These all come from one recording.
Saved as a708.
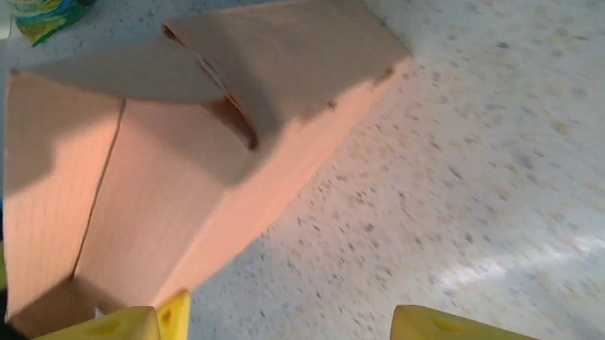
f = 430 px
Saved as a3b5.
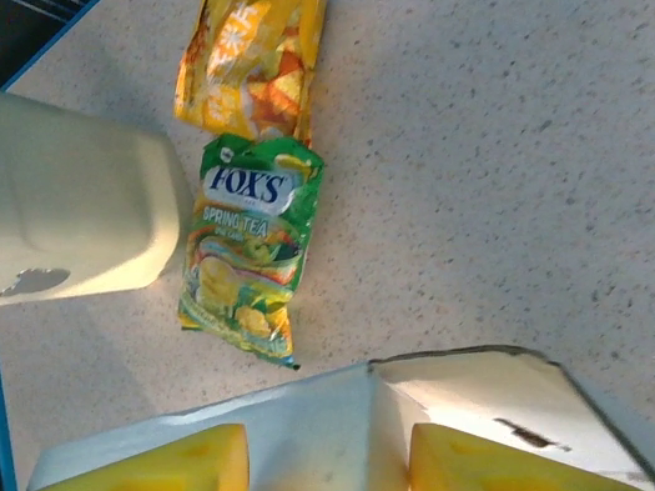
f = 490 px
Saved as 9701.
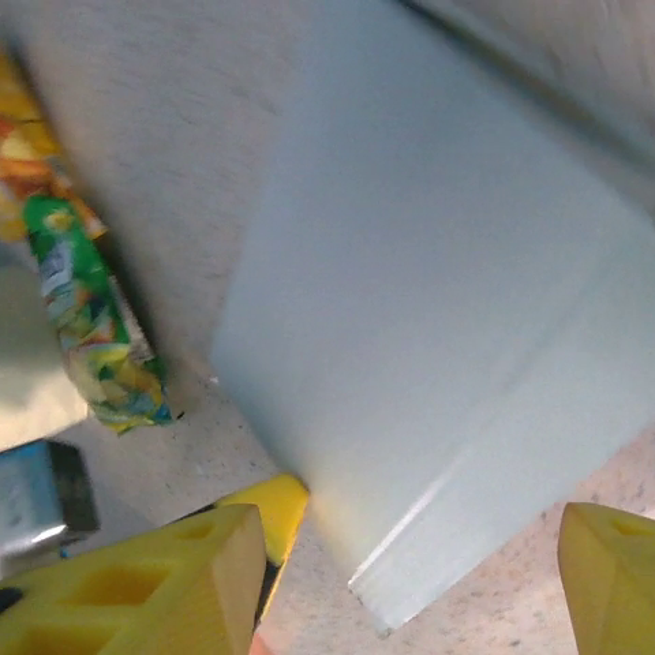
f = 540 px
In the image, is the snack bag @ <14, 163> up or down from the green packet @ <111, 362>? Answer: up
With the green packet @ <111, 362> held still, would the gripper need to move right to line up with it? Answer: no
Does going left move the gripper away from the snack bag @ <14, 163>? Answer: no
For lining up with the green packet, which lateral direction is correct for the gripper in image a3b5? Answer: left
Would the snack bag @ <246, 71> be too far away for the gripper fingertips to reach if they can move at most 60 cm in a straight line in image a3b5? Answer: no
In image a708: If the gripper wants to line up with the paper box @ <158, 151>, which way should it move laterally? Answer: left
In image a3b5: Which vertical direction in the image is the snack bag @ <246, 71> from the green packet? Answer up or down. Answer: up
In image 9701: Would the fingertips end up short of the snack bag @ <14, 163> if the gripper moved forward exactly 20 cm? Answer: yes
